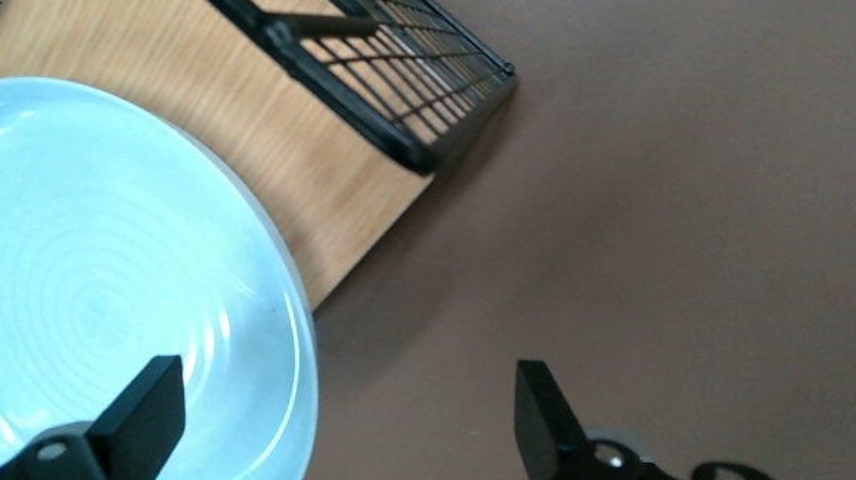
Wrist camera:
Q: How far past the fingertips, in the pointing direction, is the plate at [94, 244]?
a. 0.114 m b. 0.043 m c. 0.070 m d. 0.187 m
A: b
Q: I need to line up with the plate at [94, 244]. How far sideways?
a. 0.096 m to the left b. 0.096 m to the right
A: a
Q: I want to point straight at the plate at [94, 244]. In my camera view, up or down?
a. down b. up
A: b
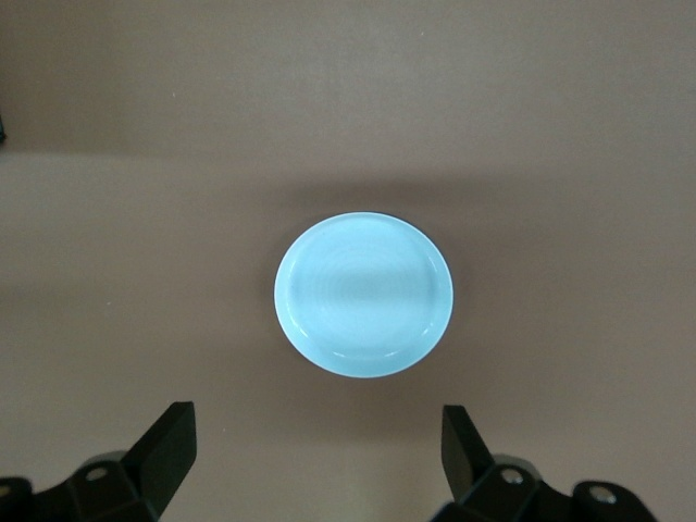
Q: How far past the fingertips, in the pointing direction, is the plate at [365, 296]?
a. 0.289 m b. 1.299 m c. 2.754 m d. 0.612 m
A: a
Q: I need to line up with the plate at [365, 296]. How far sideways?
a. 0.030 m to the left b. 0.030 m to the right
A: b
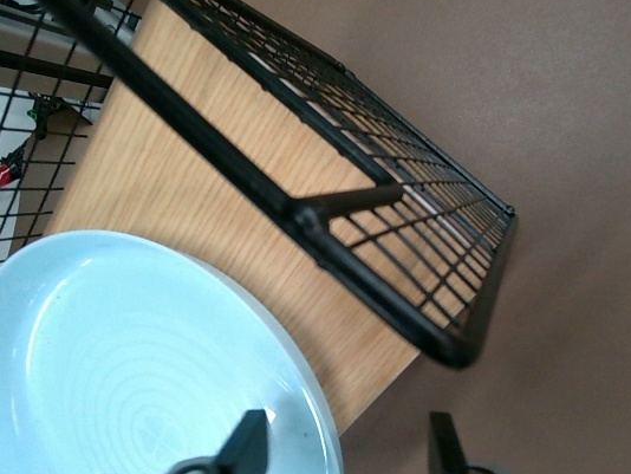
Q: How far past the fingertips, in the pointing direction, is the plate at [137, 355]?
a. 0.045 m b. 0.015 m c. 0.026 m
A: c
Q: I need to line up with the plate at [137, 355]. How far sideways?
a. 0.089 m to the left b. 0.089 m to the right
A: a
